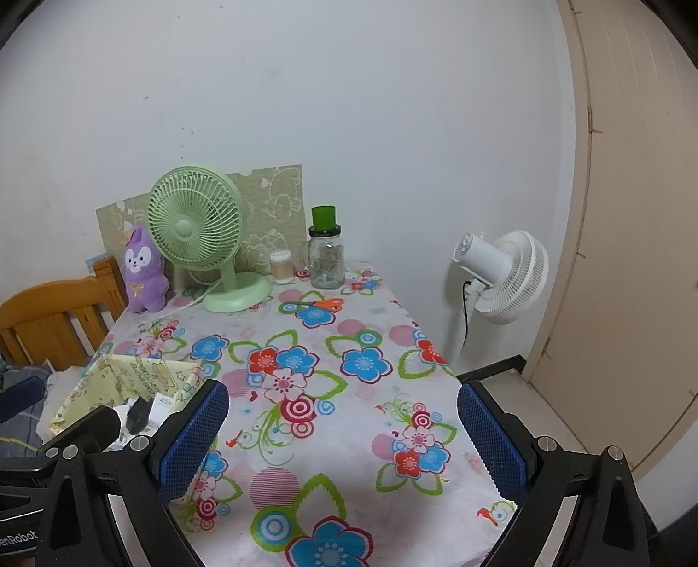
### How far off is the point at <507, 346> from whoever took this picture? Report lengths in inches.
47.2 in

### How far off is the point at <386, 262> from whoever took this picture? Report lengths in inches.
32.8 in

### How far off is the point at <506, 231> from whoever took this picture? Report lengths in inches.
35.1 in

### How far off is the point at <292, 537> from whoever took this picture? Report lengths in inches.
7.6 in

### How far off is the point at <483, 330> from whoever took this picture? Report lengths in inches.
43.1 in

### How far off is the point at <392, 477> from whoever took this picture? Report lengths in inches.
10.2 in

